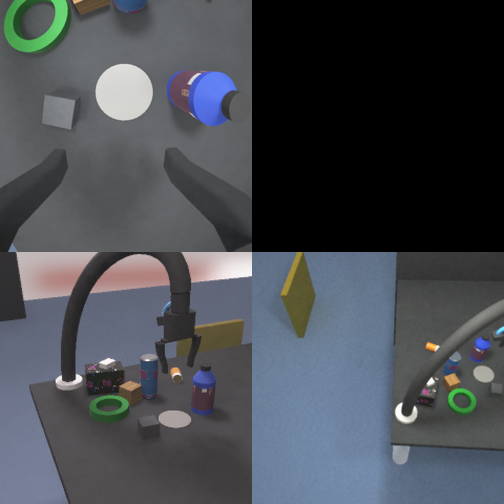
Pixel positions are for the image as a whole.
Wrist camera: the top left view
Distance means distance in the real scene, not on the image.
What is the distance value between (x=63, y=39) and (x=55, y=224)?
416 millimetres

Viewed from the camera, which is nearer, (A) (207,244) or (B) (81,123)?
(B) (81,123)

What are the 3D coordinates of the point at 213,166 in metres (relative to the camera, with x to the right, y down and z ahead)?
(0.190, 0.087, 0.321)

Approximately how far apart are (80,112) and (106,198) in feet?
0.614

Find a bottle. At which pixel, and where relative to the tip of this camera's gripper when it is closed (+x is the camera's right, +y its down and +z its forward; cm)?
(208, 97), offset (9.2, -5.2, 4.6)

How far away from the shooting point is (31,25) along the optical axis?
21.3 centimetres

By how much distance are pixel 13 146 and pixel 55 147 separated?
0.093m

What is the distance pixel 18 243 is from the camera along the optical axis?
386mm

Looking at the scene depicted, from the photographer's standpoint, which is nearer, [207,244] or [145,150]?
[145,150]

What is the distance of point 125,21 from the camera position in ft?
0.742

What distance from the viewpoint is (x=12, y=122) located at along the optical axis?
0.263m

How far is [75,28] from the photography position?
0.223 metres

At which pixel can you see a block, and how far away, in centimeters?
(61,109), 22.3 centimeters

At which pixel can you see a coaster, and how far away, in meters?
(124, 92), 0.258 meters

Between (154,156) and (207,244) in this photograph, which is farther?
(207,244)

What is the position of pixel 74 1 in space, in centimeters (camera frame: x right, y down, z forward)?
(-6.5, -16.3, 16.9)

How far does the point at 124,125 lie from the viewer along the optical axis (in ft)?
0.914

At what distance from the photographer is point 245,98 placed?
0.129 m

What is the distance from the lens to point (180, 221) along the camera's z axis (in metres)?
0.370

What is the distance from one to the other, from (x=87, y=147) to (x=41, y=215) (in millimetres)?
241
